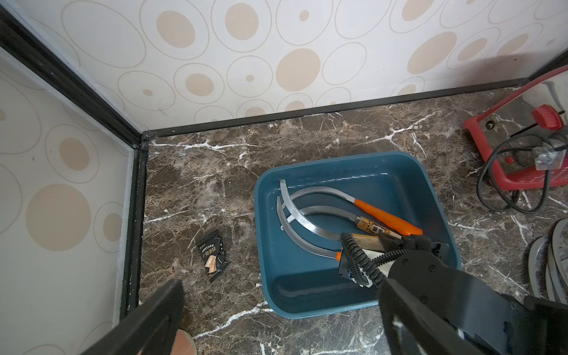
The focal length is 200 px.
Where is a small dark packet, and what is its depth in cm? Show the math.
Location: (216, 263)
Edge pixels: (206, 236), (220, 273)
Apparent size = √((220 − 206)² + (273 − 236)²) = 40 px
Actual size ≈ 7.4 cm
Distance from the camera = focal length × actual size / apparent size = 200 × 7.4 / 40 = 37.0 cm
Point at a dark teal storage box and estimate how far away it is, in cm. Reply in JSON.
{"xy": [304, 287], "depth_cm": 38.3}
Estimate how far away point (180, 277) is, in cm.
39.1
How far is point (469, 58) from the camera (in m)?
0.520
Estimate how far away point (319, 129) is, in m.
0.519
